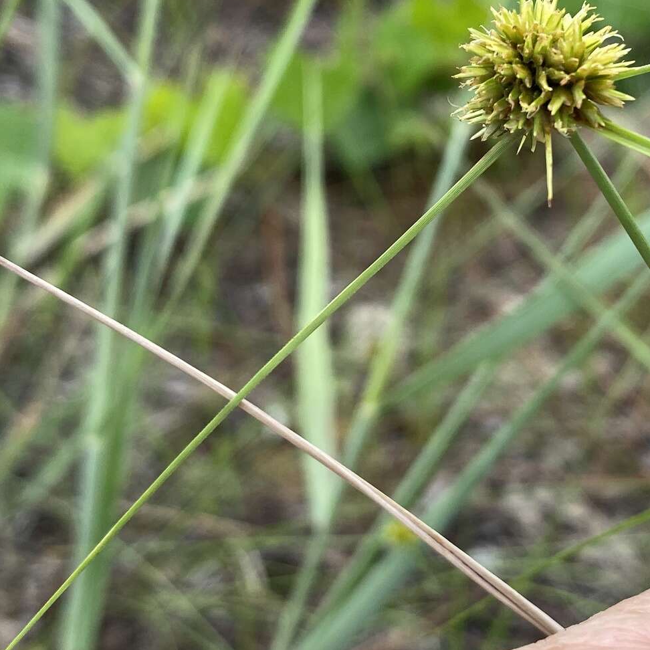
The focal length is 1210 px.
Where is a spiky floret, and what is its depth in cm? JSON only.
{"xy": [541, 71], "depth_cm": 9.1}
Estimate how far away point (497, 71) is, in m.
0.092
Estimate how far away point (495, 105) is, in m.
0.093
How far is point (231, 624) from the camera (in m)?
0.228
